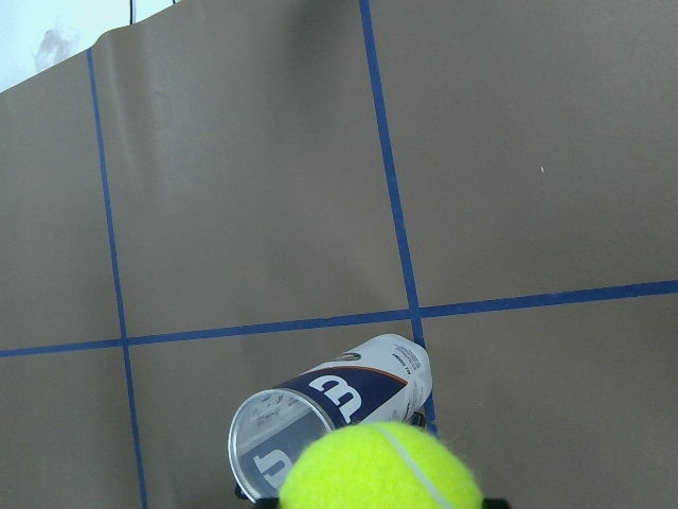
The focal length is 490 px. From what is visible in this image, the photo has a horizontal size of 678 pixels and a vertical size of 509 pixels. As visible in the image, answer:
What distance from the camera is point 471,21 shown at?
43.8 cm

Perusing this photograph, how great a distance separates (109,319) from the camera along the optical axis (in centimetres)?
65.5

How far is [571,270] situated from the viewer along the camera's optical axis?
0.407 metres

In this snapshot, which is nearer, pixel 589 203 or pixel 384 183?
pixel 589 203

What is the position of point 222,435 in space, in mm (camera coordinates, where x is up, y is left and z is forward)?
(-214, 136, 573)

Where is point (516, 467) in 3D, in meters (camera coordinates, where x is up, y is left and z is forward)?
(-0.188, -0.155, 0.428)

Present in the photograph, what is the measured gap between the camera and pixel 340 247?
50.1 cm

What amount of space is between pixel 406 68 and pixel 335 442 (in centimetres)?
39.7

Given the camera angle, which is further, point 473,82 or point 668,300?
point 473,82

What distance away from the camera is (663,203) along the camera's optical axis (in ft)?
1.239

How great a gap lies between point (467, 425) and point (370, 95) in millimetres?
327

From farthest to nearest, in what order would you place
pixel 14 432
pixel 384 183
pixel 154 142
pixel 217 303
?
1. pixel 14 432
2. pixel 154 142
3. pixel 217 303
4. pixel 384 183

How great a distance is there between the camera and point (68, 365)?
69.4cm

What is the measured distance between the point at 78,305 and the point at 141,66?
33.6cm

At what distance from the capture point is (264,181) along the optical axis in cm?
54.1

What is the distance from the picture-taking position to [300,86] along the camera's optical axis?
0.518m

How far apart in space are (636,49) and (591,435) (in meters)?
0.312

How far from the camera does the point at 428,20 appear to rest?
0.455 m

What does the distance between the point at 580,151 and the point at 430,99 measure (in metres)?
0.139

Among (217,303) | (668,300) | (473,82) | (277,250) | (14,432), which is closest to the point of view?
(668,300)

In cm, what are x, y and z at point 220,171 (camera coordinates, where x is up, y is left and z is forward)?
(9.5, 13.7, 56.7)

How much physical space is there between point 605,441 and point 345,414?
24.9 centimetres

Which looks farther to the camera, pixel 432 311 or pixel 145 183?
pixel 145 183
